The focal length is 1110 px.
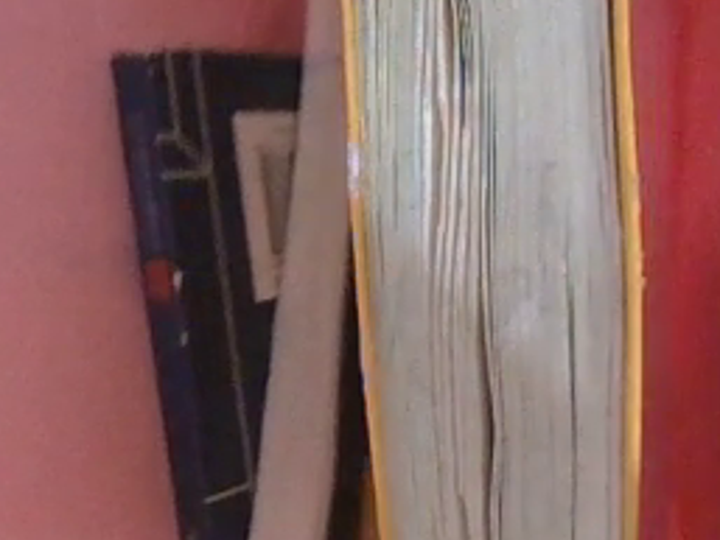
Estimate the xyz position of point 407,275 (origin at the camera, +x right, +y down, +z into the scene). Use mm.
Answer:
(3, 0, 67)

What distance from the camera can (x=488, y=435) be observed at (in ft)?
0.217

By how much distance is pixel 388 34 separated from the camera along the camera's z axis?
68mm

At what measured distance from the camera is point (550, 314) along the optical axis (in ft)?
0.217

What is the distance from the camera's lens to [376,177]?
6.8 cm

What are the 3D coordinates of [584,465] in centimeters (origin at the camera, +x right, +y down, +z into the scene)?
(1.4, 1.2, 6.5)

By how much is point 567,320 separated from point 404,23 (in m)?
0.020

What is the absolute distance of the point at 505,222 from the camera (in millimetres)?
66

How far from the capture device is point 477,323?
6.6 centimetres

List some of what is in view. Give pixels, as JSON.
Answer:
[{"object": "dark blue book", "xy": [197, 337]}]

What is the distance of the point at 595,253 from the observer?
0.066 meters

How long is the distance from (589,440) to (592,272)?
0.033 ft

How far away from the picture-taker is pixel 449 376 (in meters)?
0.066
